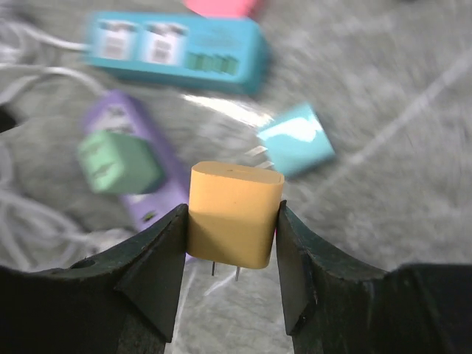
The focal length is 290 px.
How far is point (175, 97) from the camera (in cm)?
26.4
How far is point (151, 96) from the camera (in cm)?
27.2
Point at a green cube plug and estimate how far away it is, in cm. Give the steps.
Position in the image: (119, 164)
Edge pixels: (121, 134), (121, 194)
Size in pixels = 194 - 134 = 60 px
Physical size ≈ 4.1 cm
Distance from the camera = focal length * physical size / size in pixels = 290 * 4.1 / 60 = 19.8 cm
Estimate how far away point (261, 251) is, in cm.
13.0
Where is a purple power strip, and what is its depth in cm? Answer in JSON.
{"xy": [119, 113], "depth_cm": 24.5}
